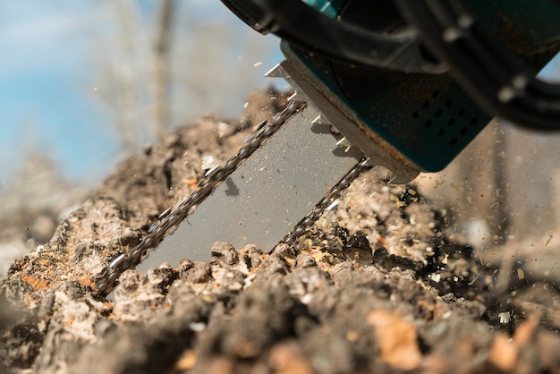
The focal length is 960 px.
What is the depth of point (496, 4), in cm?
62.8
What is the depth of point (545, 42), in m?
0.644
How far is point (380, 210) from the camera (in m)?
0.949
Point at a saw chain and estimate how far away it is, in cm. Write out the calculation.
Location: (211, 187)
Edge pixels: (96, 284), (364, 157)
Apparent size = sqrt((364 - 96)^2 + (284 - 157)^2) = 297 px
Actual size ≈ 24.0 cm
Depth = focal length * actual size / apparent size = 960 * 24.0 / 297 = 77.6 cm
